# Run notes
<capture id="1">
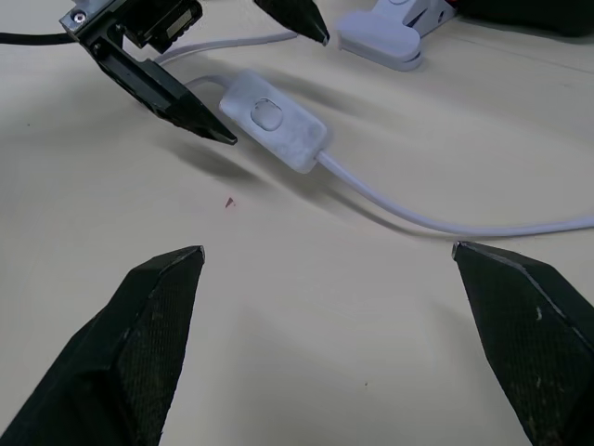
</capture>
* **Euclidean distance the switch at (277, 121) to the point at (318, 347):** 0.103 metres
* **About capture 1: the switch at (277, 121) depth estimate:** 0.174 metres
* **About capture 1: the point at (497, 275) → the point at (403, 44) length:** 0.230 metres
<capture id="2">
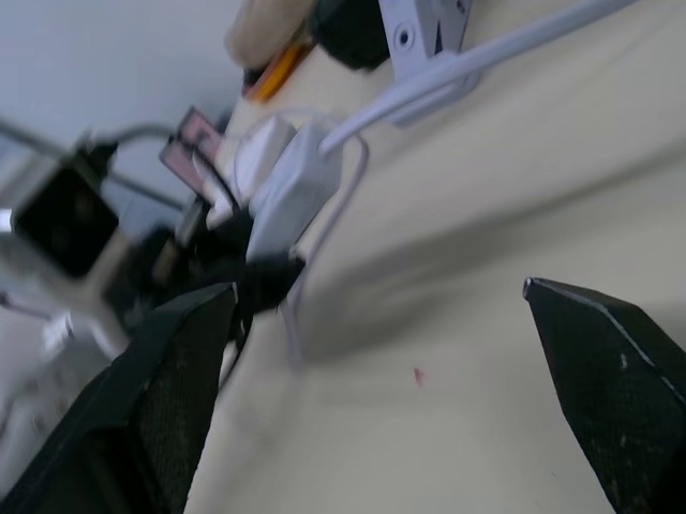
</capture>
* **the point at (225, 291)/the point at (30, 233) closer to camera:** the point at (225, 291)
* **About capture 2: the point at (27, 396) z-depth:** 0.224 metres
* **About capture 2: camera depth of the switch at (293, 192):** 0.158 metres
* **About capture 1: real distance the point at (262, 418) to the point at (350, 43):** 0.269 metres
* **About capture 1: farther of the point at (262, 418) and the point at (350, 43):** the point at (350, 43)
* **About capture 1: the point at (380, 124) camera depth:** 0.230 metres
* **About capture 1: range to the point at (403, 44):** 0.261 metres
